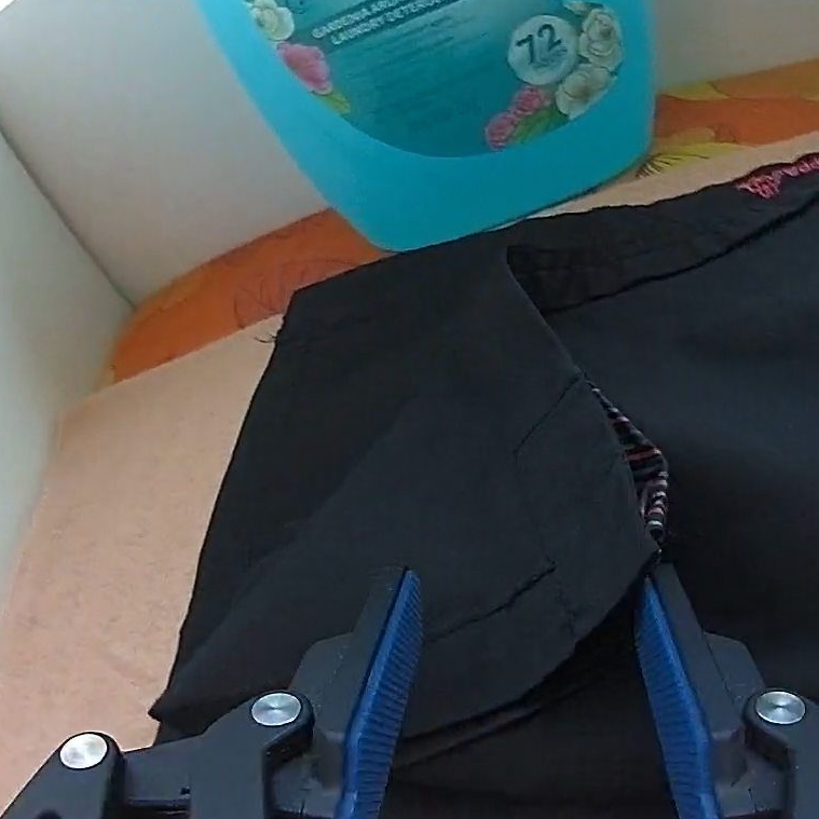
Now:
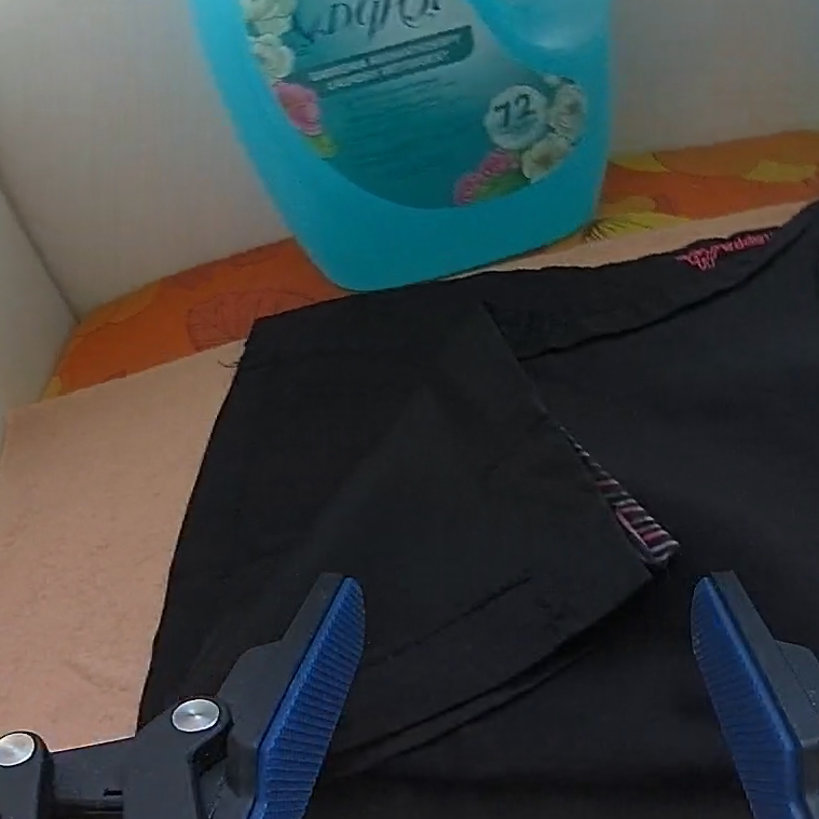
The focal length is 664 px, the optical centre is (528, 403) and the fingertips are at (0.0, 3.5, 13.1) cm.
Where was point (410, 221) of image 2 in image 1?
[443, 172]
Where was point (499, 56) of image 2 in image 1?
out of view
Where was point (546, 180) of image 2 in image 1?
[587, 115]
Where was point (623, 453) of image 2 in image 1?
[673, 409]
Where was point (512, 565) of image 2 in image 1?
[541, 550]
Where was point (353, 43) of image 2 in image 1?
out of view
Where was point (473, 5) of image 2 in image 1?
out of view
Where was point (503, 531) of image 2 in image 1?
[532, 510]
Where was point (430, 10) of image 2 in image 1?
out of view
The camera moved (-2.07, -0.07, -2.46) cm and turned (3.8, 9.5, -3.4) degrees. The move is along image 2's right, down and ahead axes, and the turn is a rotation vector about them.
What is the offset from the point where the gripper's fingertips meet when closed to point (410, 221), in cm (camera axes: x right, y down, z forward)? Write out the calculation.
Match in image 1: (443, 172)
Lens distortion: small
With the camera's turn undone = (443, 172) rotated by (-3.8, -9.5, 3.4) degrees = (344, 206)
Parallax in x = 344 − 410 = -66 px
Pixels from centre = 344 − 528 = -184 px
Depth = (focal length × move right − pixels from centre × move ahead) ÷ parallax = (664 × (-2.07) − (-184) × (-2.46)) ÷ (-66) = (-1374.48 − 452.64) ÷ (-66) = -1827.12 ÷ (-66) = 27.7 cm
Right of the camera ≈ -5.1 cm
Down from the camera ≈ -7.9 cm
From the fingertips = (right, down, depth) − fingertips = (-5.1, -7.9, 27.7) − (0.0, 3.5, 13.1) = (-5.1, -11.4, 14.6) cm
Between the fingers? no
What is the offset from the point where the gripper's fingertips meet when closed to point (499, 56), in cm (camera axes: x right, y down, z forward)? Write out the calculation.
Match in image 1: out of view, so can't triangulate
Depth by eye ≈ 24.3 cm
Right of the camera ≈ -1.2 cm
Down from the camera ≈ -14.1 cm
From the fingertips = (right, down, depth) − fingertips = (-1.2, -14.1, 24.3) − (0.0, 3.5, 13.1) = (-1.2, -17.6, 11.2) cm
Between the fingers? no
